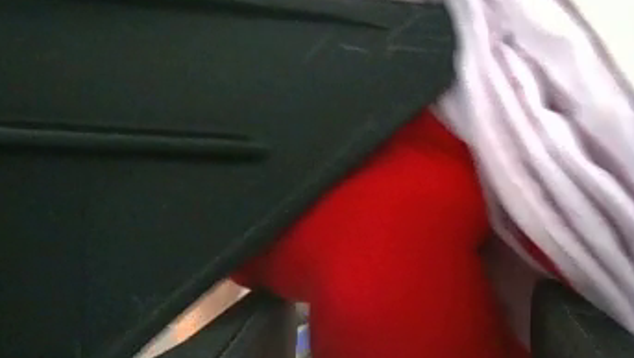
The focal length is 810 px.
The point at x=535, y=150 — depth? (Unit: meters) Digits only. 0.114
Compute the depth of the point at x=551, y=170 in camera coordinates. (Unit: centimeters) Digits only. 11.3
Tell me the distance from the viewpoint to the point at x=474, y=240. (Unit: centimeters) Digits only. 12.6
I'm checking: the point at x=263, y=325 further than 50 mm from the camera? Yep.
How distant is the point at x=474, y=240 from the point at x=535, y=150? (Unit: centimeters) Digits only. 1.9
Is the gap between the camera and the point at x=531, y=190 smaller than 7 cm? Nope.
